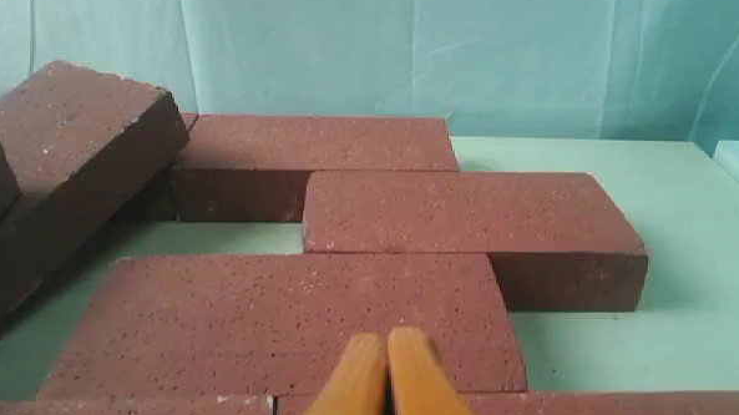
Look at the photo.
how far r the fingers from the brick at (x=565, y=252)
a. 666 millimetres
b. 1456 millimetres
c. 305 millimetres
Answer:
c
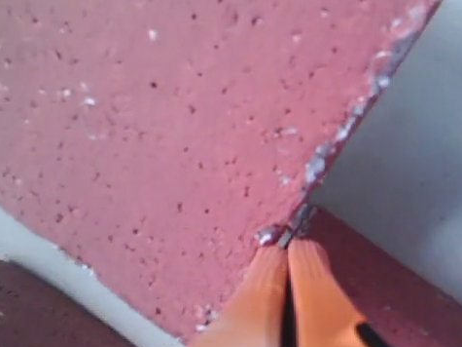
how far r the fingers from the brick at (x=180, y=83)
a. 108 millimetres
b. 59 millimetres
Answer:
b
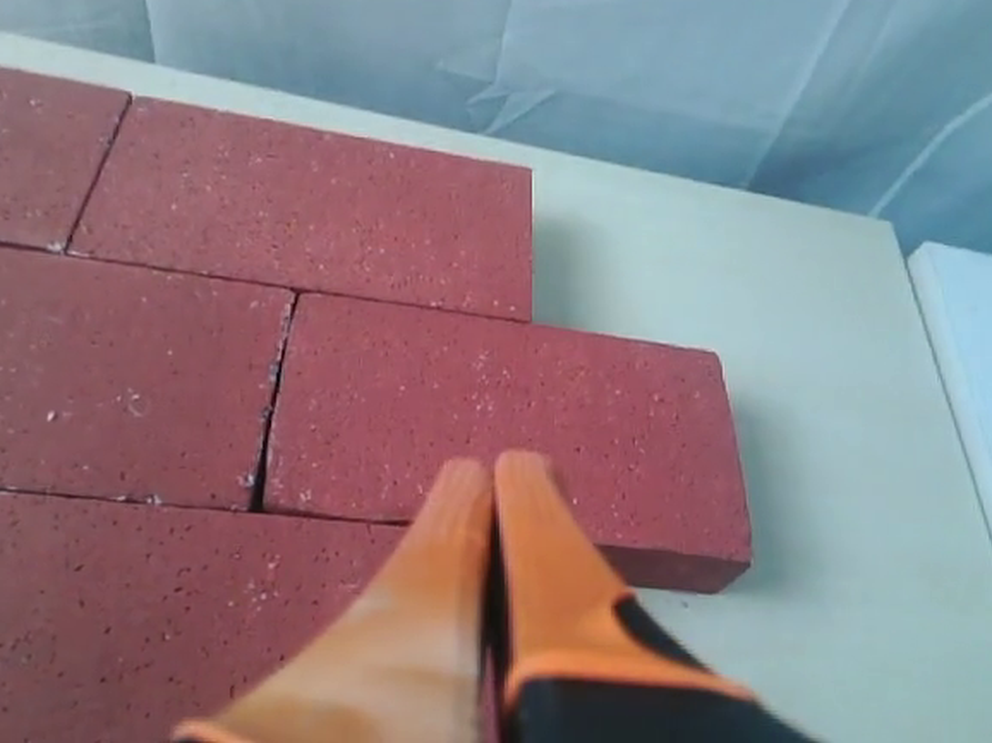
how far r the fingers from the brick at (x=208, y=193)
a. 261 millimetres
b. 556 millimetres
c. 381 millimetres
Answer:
c
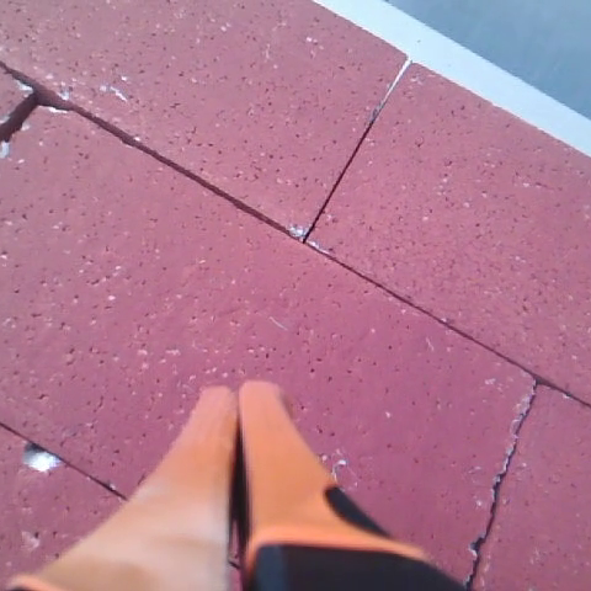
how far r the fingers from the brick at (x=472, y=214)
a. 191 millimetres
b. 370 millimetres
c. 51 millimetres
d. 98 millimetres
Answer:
a
